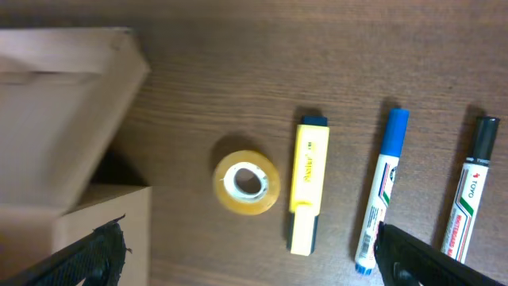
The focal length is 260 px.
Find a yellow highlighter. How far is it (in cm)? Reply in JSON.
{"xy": [313, 130], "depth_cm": 21.5}
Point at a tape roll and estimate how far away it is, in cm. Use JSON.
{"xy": [249, 203], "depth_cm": 22.0}
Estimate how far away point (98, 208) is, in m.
0.180
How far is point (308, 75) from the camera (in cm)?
22.9
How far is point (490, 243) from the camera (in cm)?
21.2
